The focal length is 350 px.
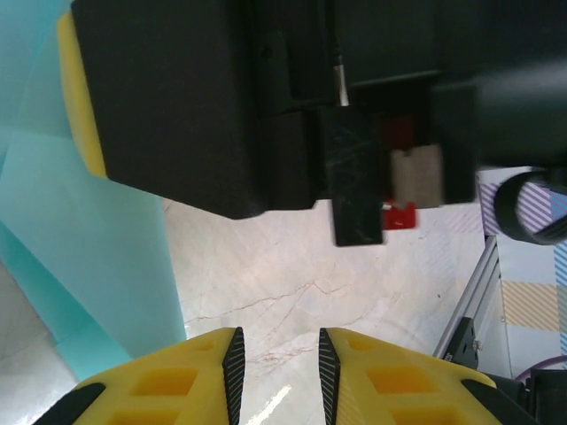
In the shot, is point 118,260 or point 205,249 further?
point 205,249

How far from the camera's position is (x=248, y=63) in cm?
6.6

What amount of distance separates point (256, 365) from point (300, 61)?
14.2 cm

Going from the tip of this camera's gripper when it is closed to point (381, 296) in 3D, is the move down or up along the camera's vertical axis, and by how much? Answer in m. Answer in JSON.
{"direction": "down", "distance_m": 0.027}

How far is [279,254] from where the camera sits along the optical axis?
178 mm

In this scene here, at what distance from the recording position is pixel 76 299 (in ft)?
0.354

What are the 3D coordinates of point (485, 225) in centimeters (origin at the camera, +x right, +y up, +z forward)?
(33.1, -1.9, 55.1)

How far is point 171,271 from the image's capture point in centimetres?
13.3

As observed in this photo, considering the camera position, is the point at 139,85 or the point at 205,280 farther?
the point at 205,280

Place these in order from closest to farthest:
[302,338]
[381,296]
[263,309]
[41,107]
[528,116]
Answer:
[528,116], [41,107], [263,309], [302,338], [381,296]

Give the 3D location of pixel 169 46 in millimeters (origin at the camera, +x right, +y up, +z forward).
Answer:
(-20, 31, 65)

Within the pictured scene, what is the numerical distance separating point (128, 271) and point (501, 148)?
11.4 cm

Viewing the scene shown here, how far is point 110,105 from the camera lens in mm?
72

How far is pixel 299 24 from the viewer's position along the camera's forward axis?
62 millimetres

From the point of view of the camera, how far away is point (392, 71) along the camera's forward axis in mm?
43

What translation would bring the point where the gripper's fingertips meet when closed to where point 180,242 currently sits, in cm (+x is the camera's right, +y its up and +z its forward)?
(-3.9, 2.4, 4.3)

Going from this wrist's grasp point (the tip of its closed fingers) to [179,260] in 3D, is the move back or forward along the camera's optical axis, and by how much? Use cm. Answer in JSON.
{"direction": "forward", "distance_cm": 4.2}

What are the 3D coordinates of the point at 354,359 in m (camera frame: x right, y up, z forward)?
(0.016, -0.030, 0.070)

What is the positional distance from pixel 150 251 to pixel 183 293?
2.2 centimetres

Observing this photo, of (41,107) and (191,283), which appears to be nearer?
(41,107)

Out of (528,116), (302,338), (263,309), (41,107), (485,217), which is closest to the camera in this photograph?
(528,116)

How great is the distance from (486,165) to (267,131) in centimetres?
4.7

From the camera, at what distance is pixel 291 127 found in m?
0.067

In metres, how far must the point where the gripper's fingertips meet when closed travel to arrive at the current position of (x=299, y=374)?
0.109

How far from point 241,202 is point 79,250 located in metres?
0.070

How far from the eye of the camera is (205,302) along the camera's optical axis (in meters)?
0.144

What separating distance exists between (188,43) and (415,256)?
0.295 meters
